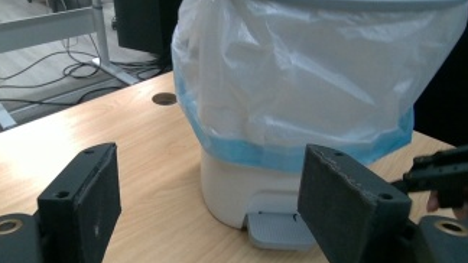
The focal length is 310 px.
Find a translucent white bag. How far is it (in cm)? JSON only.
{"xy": [302, 70], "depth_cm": 20.4}
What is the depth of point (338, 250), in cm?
8.7
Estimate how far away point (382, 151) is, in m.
0.26
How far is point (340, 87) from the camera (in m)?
0.21
